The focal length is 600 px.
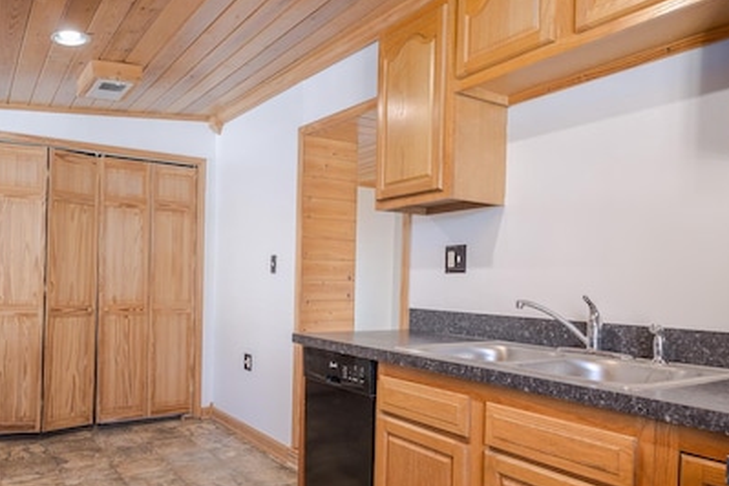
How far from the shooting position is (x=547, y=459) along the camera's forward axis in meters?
1.47

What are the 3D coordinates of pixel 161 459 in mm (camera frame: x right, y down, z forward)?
(-1236, 1319, 3448)

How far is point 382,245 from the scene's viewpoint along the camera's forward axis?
6198 mm

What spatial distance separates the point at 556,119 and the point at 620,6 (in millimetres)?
554

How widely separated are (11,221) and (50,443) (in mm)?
1487

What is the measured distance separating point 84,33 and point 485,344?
229 centimetres

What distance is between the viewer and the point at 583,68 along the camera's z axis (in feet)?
6.92

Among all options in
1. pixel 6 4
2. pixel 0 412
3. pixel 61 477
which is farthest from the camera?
pixel 0 412

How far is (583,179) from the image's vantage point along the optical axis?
214 centimetres

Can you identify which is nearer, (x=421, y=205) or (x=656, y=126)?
(x=656, y=126)

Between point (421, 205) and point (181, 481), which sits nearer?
point (421, 205)

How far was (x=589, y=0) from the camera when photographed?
5.88 feet

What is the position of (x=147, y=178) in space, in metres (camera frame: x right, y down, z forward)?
(-1.60, -0.47, 4.29)

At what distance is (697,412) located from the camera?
3.88 ft

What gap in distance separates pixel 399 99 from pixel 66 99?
8.21 ft

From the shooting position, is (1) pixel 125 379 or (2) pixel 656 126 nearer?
(2) pixel 656 126

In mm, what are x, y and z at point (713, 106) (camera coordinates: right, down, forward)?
(968, -374, 1828)

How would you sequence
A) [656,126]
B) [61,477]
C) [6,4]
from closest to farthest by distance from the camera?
[656,126] → [6,4] → [61,477]

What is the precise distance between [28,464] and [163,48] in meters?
2.49

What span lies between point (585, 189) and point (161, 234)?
317 cm

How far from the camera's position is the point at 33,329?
3.80 meters

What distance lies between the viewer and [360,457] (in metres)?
2.13

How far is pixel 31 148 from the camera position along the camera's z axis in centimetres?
385
